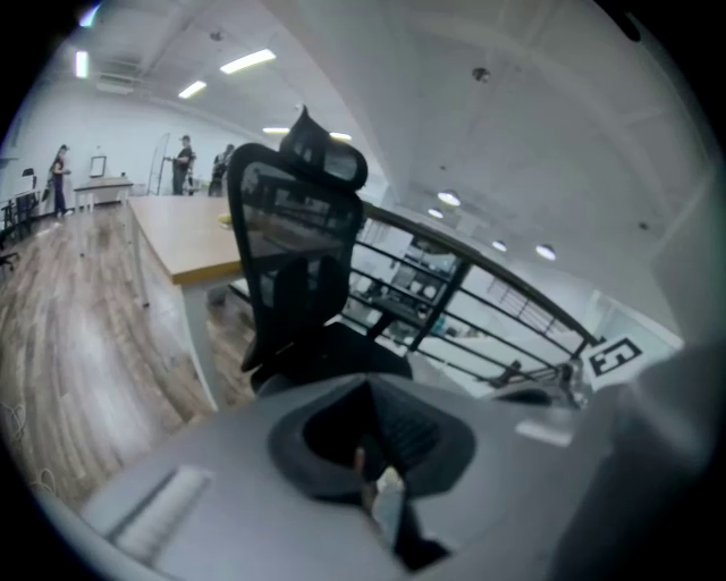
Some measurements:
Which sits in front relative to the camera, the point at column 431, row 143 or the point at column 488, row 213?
The point at column 431, row 143
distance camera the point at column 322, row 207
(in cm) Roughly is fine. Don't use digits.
Forty-seven centimetres
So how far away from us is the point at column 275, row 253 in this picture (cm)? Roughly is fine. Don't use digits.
Thirty-seven centimetres
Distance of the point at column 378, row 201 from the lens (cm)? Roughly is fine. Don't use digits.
Four hundred forty-nine centimetres
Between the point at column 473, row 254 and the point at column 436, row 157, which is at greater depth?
The point at column 436, row 157
